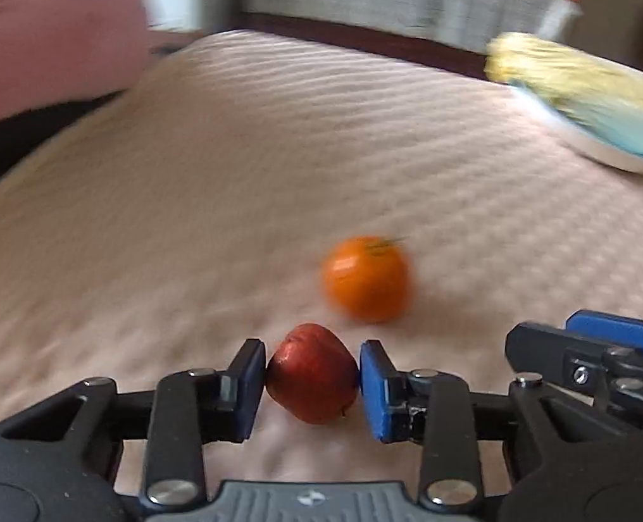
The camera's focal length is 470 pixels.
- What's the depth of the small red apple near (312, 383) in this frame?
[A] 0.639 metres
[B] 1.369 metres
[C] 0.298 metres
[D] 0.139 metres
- D
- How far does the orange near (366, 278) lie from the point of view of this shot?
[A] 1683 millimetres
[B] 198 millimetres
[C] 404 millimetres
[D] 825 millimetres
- B
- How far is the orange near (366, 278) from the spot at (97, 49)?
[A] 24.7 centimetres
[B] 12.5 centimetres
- A
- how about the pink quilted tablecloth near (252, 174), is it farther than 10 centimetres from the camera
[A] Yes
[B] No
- A
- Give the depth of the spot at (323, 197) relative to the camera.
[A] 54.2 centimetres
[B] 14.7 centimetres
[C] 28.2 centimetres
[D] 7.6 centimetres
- C
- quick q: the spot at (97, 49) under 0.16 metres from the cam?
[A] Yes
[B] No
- B
